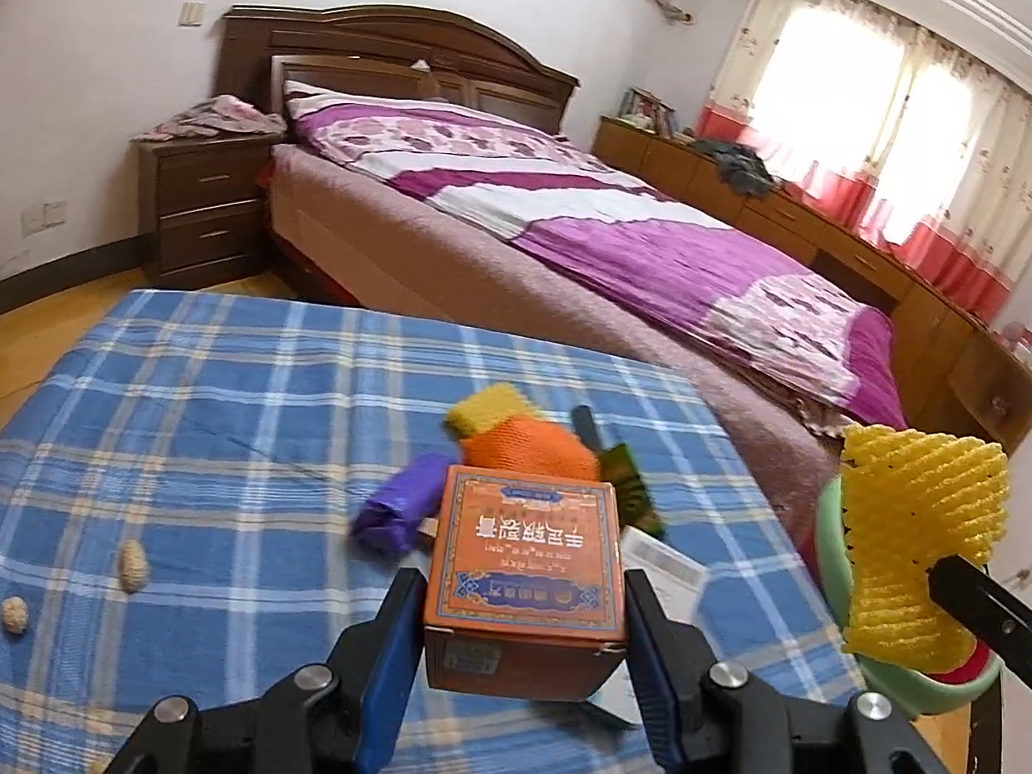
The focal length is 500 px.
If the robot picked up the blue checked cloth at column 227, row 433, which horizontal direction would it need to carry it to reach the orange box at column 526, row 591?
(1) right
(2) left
(1) right
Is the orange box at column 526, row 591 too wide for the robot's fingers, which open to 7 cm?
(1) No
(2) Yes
(1) No
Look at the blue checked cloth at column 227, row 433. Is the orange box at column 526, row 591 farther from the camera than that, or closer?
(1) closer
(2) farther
(1) closer
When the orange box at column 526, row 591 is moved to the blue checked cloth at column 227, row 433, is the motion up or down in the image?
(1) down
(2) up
(2) up
